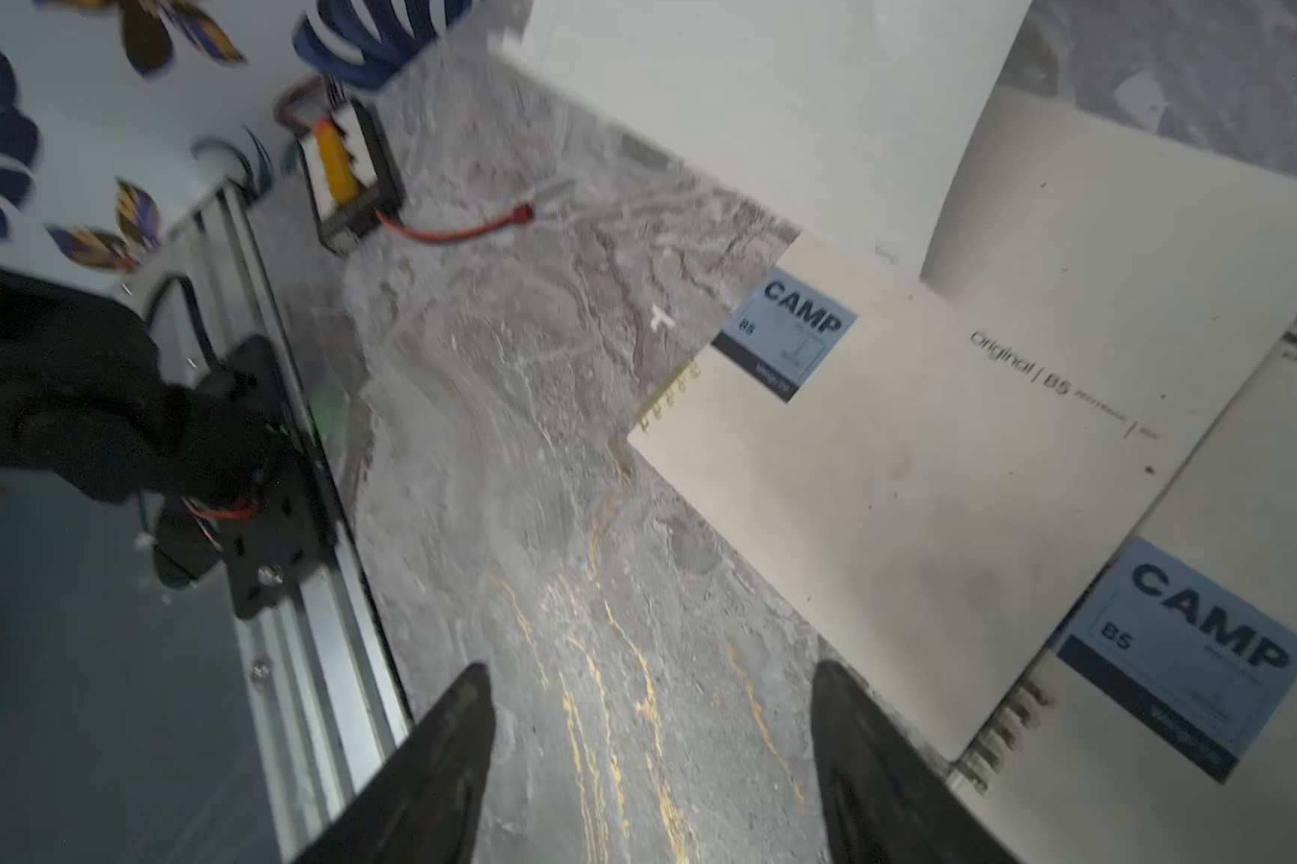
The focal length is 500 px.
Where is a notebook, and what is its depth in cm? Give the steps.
Position in the image: (928, 491)
Edge pixels: (787, 601), (1147, 135)
Apparent size = sqrt((1147 - 787)^2 + (601 - 135)^2) = 589 px
Physical size: about 28.1 cm
Depth = focal length * physical size / apparent size = 500 * 28.1 / 589 = 23.9 cm
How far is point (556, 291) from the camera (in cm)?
33.4
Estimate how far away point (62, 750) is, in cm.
33.4
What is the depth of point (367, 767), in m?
0.267
